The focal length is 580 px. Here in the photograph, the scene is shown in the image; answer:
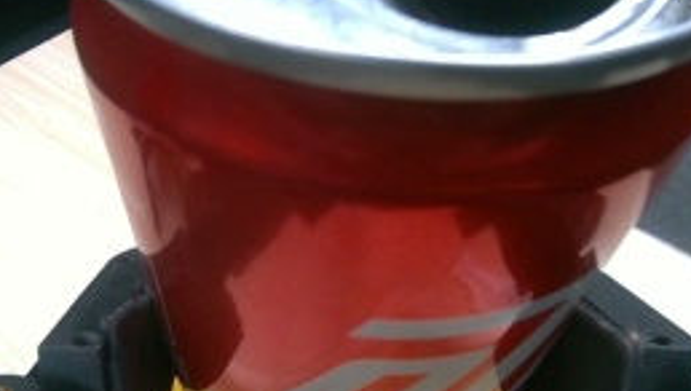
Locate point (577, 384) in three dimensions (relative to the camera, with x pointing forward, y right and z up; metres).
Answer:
(0.081, 0.031, -0.026)

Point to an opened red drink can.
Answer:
(389,250)

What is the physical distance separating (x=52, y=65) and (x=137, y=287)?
1.449 feet

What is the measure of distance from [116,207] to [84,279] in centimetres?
5.7

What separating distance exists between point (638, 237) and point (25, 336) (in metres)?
0.367

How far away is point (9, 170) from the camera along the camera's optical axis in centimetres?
37.6

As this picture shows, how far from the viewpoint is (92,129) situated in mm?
407

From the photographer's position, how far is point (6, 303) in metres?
0.310

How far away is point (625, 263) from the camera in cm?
36.2

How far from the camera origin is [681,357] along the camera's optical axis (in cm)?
7.0

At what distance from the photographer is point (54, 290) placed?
31.8 cm

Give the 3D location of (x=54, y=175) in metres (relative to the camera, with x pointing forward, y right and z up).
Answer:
(0.375, -0.195, 0.014)

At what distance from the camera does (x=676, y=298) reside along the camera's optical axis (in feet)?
1.143

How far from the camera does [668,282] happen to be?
1.167 feet
